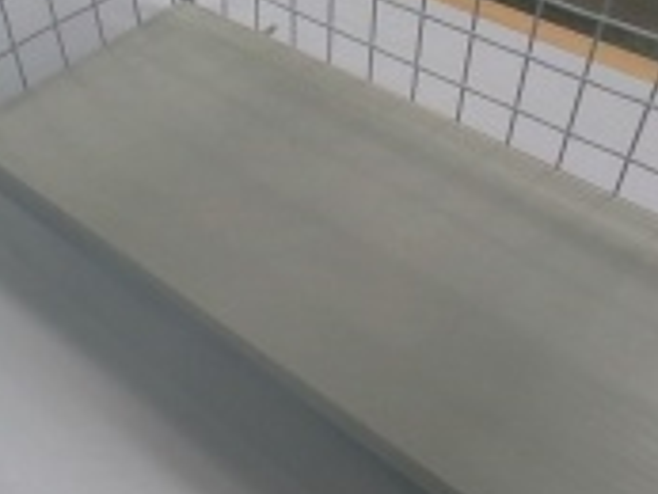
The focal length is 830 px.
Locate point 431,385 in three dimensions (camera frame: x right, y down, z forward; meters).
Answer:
(0.034, 0.047, 0.282)

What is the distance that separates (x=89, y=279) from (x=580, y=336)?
19.1cm

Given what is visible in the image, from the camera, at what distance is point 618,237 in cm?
33.3

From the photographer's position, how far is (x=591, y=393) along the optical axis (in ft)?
0.924

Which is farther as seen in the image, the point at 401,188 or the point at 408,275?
the point at 401,188

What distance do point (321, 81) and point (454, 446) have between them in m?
0.204

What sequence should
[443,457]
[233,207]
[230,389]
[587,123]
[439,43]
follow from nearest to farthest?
[443,457], [230,389], [233,207], [587,123], [439,43]

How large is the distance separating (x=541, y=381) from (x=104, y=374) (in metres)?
0.157

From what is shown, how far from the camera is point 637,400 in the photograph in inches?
11.04

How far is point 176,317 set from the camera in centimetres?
32.1

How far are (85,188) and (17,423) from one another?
11.0cm

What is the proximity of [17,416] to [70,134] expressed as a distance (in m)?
0.142

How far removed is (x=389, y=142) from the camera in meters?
0.372

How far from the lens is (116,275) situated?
0.336 meters

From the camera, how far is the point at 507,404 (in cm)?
27.7

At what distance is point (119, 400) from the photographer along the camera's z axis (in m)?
0.294

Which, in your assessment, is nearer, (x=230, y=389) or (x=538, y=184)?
(x=230, y=389)

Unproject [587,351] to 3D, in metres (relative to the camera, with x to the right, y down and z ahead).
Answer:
(0.089, 0.037, 0.294)

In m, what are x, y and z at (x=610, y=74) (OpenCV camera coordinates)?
(0.139, -0.085, 0.433)

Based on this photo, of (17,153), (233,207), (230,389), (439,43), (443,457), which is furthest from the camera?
(439,43)

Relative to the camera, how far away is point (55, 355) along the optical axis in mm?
307

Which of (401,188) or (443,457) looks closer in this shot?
(443,457)

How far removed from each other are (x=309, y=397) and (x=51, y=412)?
0.095 m
